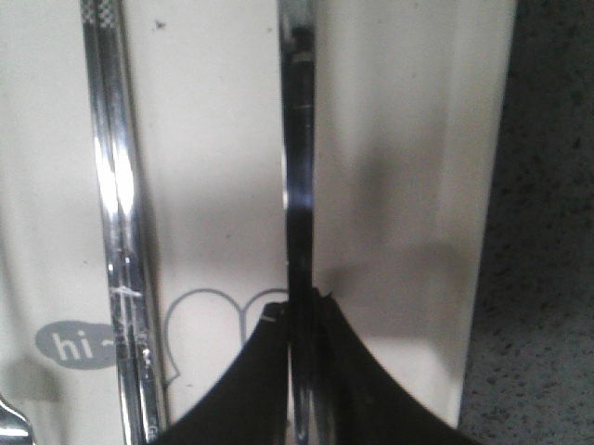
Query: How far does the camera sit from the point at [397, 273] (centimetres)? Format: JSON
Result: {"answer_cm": 13.0}
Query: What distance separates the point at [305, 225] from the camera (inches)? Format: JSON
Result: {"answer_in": 4.4}
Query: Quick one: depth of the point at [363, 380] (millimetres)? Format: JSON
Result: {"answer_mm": 77}
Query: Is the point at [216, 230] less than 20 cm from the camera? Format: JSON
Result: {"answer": true}
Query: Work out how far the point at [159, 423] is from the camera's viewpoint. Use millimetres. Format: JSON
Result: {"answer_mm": 151}
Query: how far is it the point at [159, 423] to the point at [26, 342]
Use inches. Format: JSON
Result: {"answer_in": 2.0}
